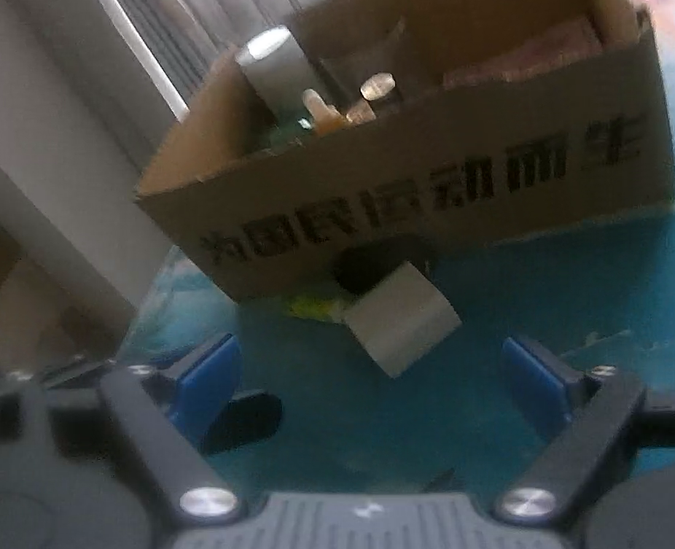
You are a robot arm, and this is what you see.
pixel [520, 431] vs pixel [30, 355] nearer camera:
pixel [520, 431]
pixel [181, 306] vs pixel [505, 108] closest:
pixel [505, 108]
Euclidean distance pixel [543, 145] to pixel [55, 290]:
54.7 inches
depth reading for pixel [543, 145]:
9.3 inches
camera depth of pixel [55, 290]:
52.0 inches
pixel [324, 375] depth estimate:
12.3 inches
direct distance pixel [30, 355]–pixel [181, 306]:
42.2 inches
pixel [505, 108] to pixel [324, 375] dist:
7.0 inches
